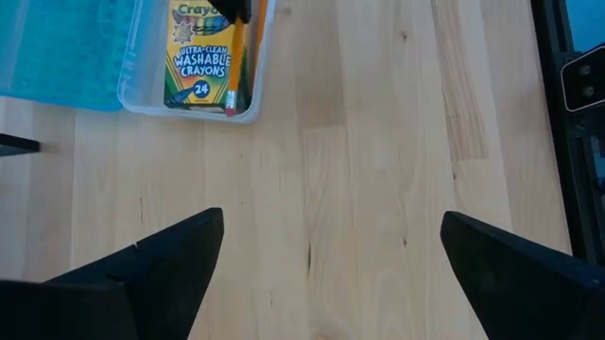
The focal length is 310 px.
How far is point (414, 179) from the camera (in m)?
0.28
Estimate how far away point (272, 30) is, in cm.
31.0
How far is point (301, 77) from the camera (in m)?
0.30
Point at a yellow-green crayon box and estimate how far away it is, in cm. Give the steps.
Pixel: (200, 29)
Edge pixels: (166, 53), (231, 56)
Size in the image = √((231 - 166)² + (56 - 53)²) = 65 px
True size ≈ 6.0 cm
Distance = focal length × true size / size in the image = 310 × 6.0 / 65 = 28.6 cm
